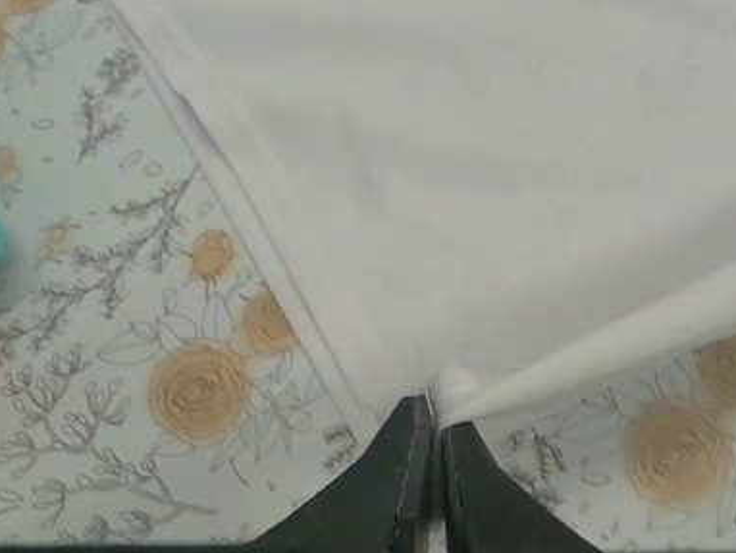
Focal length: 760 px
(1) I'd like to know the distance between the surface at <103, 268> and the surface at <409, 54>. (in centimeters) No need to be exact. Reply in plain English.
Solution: The vector from the surface at <103, 268> to the surface at <409, 54> has a length of 16 cm.
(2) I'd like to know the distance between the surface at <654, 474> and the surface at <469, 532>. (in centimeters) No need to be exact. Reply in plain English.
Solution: The vector from the surface at <654, 474> to the surface at <469, 532> has a length of 21 cm.
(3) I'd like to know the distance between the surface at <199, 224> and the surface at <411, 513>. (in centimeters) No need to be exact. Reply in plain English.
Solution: The vector from the surface at <199, 224> to the surface at <411, 513> has a length of 25 cm.
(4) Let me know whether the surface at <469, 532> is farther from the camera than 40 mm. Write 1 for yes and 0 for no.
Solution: 1
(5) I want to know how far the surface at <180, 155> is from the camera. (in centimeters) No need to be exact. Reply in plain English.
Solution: The surface at <180, 155> lies at roughly 33 cm from the camera.
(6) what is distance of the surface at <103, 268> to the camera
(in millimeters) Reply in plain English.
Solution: The surface at <103, 268> lies at roughly 320 mm from the camera.
